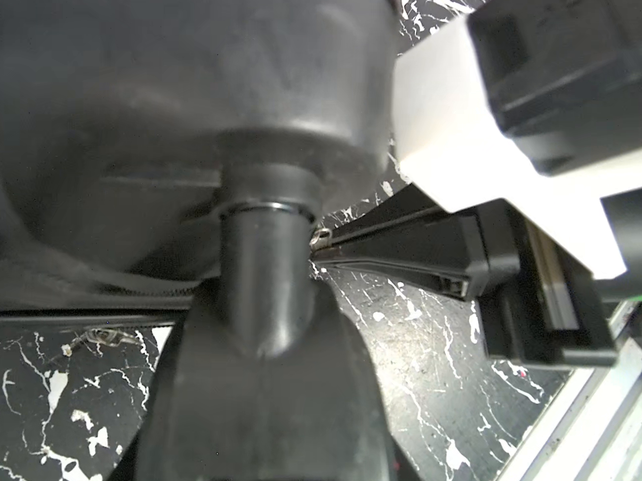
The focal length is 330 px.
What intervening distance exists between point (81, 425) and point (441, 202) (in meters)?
0.25

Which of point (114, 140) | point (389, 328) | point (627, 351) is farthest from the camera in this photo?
point (627, 351)

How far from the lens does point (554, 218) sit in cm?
9.3

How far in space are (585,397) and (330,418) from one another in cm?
35.1

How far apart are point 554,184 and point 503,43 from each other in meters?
0.03

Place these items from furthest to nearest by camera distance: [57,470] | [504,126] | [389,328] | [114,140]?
[389,328] → [57,470] → [504,126] → [114,140]

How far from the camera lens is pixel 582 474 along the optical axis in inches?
12.06

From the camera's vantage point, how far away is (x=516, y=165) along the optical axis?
7.5 centimetres

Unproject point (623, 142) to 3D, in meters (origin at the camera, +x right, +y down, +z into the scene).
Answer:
(0.055, -0.017, 0.071)

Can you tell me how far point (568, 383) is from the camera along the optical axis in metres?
0.32

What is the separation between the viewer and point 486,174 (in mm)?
77

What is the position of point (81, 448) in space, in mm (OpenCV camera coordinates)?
(-152, 124, 198)

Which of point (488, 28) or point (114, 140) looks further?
point (488, 28)

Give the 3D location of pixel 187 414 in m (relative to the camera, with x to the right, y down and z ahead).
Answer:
(-0.021, 0.025, 0.051)

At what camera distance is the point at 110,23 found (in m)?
0.04

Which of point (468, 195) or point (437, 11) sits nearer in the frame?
point (468, 195)

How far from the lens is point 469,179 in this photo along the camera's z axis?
0.261 feet

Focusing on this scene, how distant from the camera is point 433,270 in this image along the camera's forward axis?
0.15 metres

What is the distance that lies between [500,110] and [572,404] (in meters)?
0.33

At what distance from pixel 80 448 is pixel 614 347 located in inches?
10.65

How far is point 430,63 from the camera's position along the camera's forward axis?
3.11 inches

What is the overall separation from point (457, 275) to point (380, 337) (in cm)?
14.6

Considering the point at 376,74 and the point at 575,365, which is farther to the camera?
the point at 575,365
